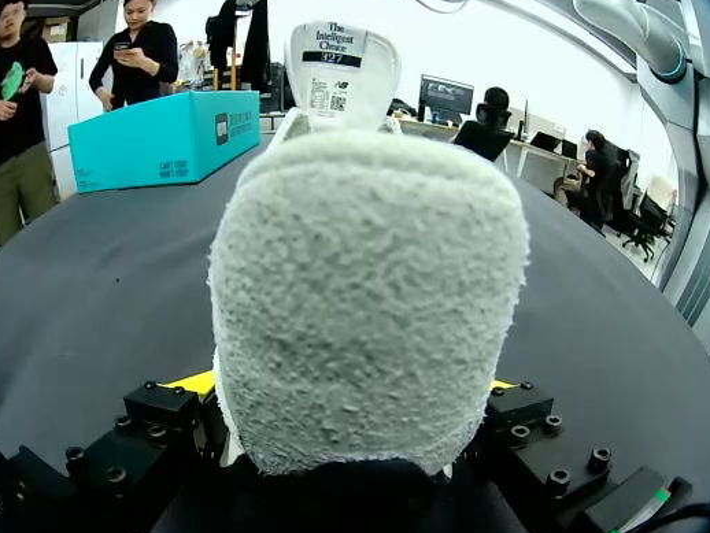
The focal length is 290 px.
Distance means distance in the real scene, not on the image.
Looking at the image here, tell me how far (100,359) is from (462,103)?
10.698 ft

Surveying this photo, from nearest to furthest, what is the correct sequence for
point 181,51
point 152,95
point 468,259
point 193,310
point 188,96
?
point 468,259 → point 193,310 → point 188,96 → point 152,95 → point 181,51

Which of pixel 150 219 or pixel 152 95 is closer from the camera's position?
pixel 150 219

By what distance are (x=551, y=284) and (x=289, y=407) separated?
26.3 cm

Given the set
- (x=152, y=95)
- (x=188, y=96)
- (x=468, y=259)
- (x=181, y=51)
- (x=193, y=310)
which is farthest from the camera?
(x=181, y=51)

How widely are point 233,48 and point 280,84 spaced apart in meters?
0.573

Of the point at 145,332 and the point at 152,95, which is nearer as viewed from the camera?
the point at 145,332

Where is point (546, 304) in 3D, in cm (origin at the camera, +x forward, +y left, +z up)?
(19.8, -15.6, -3.2)

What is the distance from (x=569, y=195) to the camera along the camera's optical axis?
2.448 metres

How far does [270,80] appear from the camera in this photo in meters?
2.103

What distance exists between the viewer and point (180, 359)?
5.08 inches

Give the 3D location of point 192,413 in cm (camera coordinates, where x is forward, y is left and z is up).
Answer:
(6.3, 4.4, -4.1)

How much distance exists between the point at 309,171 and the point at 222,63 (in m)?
2.622

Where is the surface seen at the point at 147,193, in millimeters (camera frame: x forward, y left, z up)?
(340, 307, 108)

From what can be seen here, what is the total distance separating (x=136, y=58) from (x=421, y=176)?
1.478 meters

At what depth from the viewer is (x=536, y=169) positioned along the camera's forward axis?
2943mm

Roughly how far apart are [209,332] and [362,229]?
14.3cm

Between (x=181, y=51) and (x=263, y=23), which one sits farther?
(x=181, y=51)

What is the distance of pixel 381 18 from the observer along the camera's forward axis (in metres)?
2.154

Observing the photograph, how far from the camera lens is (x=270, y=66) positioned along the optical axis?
200.3 cm

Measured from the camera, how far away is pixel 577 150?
2.546 metres

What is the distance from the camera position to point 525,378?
0.138 metres

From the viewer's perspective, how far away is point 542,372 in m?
0.141
